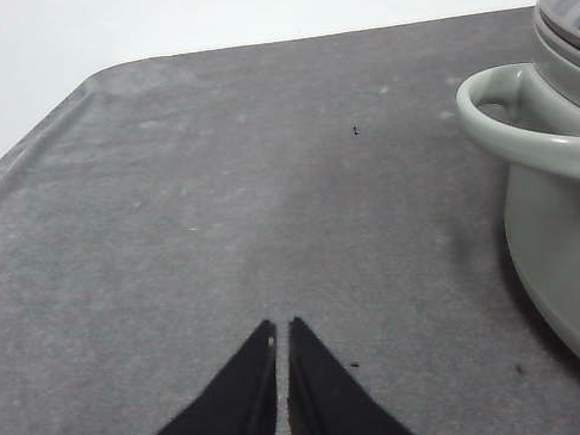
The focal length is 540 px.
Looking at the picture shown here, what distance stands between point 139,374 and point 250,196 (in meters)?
0.169

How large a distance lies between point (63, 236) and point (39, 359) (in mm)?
123

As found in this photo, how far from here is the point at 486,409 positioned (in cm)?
23.7

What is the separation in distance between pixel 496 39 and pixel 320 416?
610mm

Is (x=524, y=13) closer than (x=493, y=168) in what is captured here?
No

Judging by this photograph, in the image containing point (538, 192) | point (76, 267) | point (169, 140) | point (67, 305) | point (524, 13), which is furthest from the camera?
point (524, 13)

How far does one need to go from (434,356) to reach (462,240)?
0.093m

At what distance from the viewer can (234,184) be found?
42.9cm

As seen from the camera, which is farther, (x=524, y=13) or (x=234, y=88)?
(x=524, y=13)

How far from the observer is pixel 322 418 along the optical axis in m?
0.082

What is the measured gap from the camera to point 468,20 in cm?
67.0

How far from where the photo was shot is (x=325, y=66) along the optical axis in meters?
0.622

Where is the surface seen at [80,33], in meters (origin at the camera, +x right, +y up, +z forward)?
(-0.285, 0.250, 0.730)

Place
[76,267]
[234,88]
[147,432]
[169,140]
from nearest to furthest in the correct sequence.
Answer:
[147,432] → [76,267] → [169,140] → [234,88]

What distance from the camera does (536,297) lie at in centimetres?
24.7

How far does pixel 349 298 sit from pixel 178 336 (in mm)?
98

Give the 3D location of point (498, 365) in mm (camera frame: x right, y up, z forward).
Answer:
(96, -68, 255)

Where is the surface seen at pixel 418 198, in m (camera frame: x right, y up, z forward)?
(0.089, 0.013, 0.374)

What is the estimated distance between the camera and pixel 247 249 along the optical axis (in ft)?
1.170

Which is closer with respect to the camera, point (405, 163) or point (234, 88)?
point (405, 163)

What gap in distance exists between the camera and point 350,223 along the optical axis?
1.190ft

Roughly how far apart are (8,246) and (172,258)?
5.43 inches

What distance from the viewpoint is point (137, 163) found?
0.486 metres
